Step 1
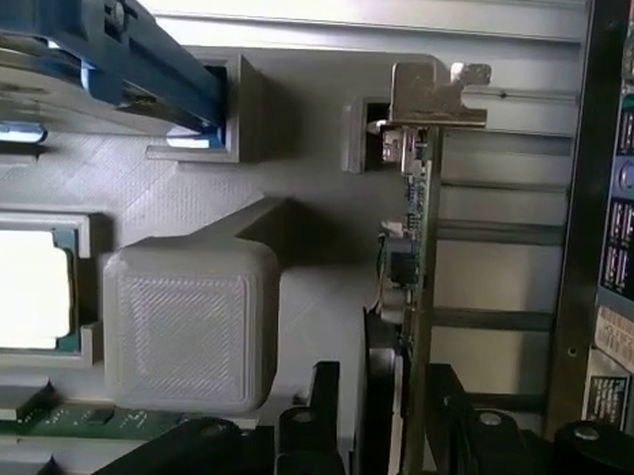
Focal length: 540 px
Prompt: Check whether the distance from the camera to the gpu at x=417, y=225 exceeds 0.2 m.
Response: no

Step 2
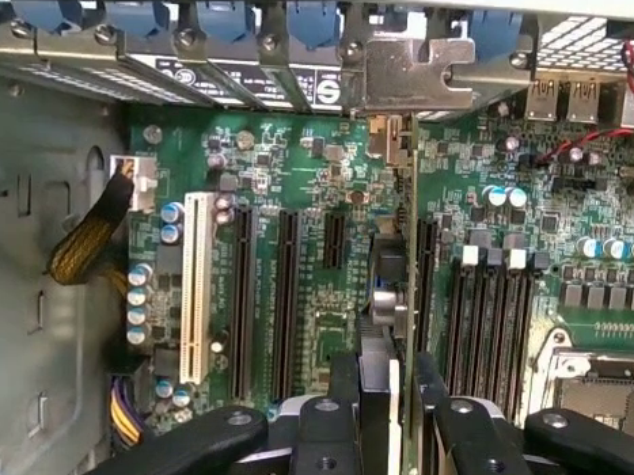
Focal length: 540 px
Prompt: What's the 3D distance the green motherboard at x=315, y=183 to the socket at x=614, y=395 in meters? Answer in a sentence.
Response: The vector from the green motherboard at x=315, y=183 to the socket at x=614, y=395 has a length of 0.173 m.

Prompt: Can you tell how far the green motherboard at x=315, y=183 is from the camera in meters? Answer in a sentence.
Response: The scene depth at the green motherboard at x=315, y=183 is 0.244 m.

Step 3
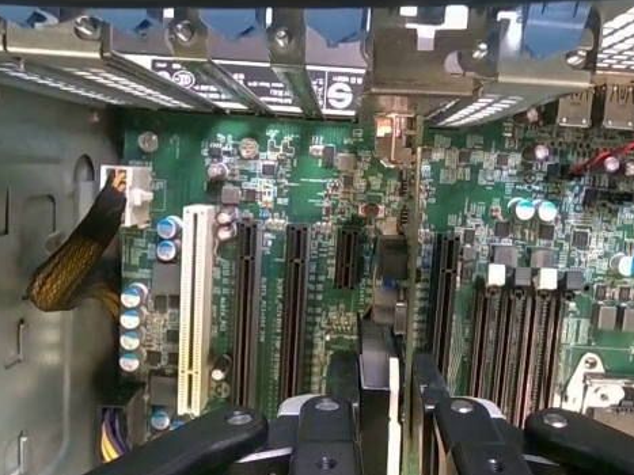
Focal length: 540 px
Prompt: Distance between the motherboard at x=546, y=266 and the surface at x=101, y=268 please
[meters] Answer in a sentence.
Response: Going straight from the motherboard at x=546, y=266 to the surface at x=101, y=268 covers 0.181 m.

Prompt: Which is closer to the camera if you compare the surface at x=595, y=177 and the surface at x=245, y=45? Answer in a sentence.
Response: Looking at the surface at x=595, y=177 and the surface at x=245, y=45, the camera sits closer to the surface at x=245, y=45.

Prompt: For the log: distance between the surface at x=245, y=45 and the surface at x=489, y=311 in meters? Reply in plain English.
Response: Straight-line distance, the surface at x=245, y=45 to the surface at x=489, y=311: 0.158 m.

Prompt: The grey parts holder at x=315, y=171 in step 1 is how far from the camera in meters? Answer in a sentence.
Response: Looking through the camera, the grey parts holder at x=315, y=171 in step 1 is about 0.226 m away.

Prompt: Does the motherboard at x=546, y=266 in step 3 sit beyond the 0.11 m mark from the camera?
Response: yes

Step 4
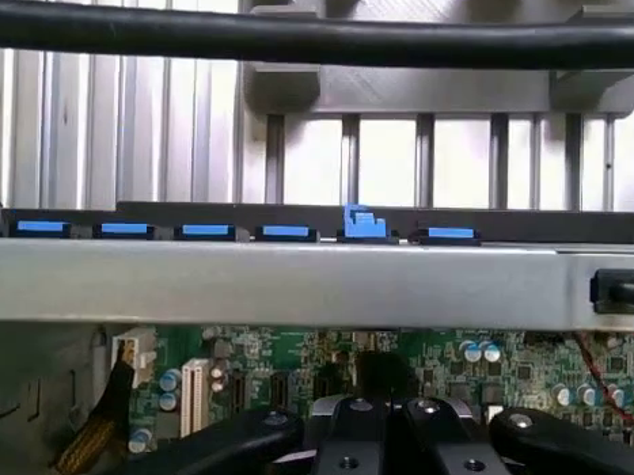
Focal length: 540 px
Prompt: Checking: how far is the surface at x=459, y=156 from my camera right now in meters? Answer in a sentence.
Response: The camera is separated from the surface at x=459, y=156 by 0.278 m.

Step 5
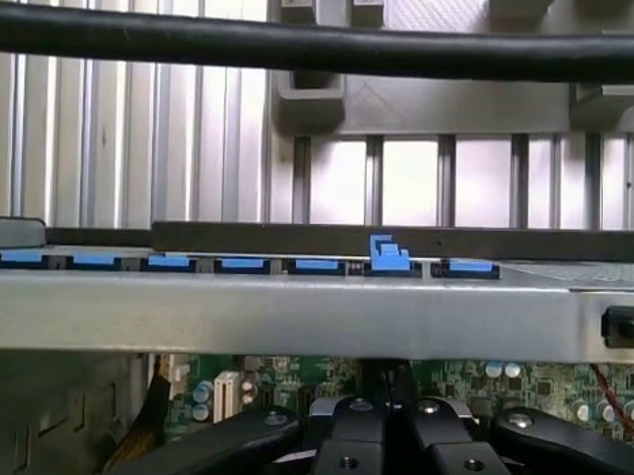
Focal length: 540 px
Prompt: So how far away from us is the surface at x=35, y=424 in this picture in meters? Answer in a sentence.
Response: The distance from the camera to the surface at x=35, y=424 comes out to 0.183 m.

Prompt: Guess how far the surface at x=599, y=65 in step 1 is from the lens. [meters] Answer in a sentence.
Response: The surface at x=599, y=65 in step 1 is at a depth of 0.204 m.

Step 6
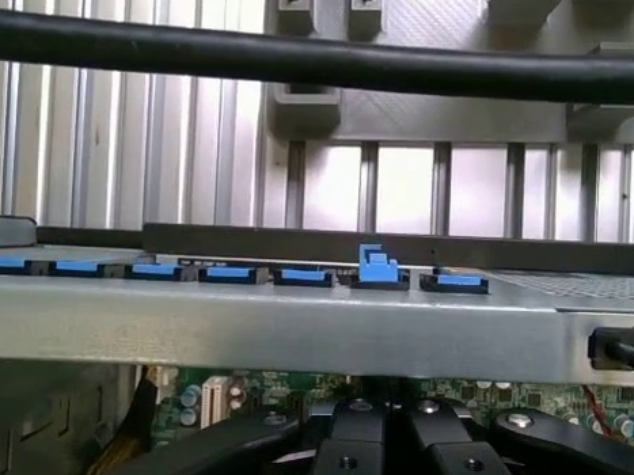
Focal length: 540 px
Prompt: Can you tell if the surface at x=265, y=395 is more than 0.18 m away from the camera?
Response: yes

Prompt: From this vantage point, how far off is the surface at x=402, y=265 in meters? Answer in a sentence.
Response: The surface at x=402, y=265 has a depth from the camera of 0.269 m.

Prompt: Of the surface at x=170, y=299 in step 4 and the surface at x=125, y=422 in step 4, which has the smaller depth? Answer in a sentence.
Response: For the surface at x=170, y=299 in step 4 versus the surface at x=125, y=422 in step 4, closer to the camera is the surface at x=170, y=299 in step 4.

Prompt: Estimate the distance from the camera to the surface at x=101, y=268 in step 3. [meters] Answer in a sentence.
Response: From where the picture was taken, the surface at x=101, y=268 in step 3 is about 0.216 m away.

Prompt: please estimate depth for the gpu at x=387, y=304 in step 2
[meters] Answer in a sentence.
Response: The gpu at x=387, y=304 in step 2 lies at roughly 0.151 m from the camera.

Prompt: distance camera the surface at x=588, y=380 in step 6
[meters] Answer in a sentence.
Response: Seen from the camera, the surface at x=588, y=380 in step 6 lies at a depth of 0.115 m.

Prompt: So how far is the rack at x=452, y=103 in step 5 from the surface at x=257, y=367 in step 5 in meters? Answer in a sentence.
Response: The segment joining the rack at x=452, y=103 in step 5 and the surface at x=257, y=367 in step 5 has a length of 0.172 m.

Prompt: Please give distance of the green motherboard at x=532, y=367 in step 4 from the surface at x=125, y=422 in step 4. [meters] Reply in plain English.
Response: Straight-line distance, the green motherboard at x=532, y=367 in step 4 to the surface at x=125, y=422 in step 4: 0.200 m.

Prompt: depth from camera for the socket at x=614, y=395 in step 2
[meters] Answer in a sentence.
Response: The camera is separated from the socket at x=614, y=395 in step 2 by 0.246 m.

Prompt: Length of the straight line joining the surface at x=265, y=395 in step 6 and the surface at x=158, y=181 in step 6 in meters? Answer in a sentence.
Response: The Euclidean distance from the surface at x=265, y=395 in step 6 to the surface at x=158, y=181 in step 6 measures 0.128 m.

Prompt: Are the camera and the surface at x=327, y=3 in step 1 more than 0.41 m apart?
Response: no

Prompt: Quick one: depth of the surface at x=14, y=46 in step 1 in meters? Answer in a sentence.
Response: The depth of the surface at x=14, y=46 in step 1 is 0.086 m.

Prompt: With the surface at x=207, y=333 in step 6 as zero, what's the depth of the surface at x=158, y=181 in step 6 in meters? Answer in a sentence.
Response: The additional distance from the camera to the surface at x=158, y=181 in step 6, beyond the surface at x=207, y=333 in step 6, is 0.175 m.

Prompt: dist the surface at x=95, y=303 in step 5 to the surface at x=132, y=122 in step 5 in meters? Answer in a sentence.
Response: The estimated distance from the surface at x=132, y=122 in step 5 to the surface at x=95, y=303 in step 5 is 0.198 m.

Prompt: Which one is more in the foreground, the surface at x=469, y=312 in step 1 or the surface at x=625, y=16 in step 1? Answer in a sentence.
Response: Between the surface at x=469, y=312 in step 1 and the surface at x=625, y=16 in step 1, the lens is nearest to the surface at x=625, y=16 in step 1.

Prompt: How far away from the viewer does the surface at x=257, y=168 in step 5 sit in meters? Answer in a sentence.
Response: Measured from the camera, the surface at x=257, y=168 in step 5 is 0.293 m away.

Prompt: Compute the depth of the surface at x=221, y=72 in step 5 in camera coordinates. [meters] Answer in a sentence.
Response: The surface at x=221, y=72 in step 5 lies at roughly 0.294 m from the camera.

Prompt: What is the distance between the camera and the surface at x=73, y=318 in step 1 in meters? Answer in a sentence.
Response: The depth of the surface at x=73, y=318 in step 1 is 0.226 m.

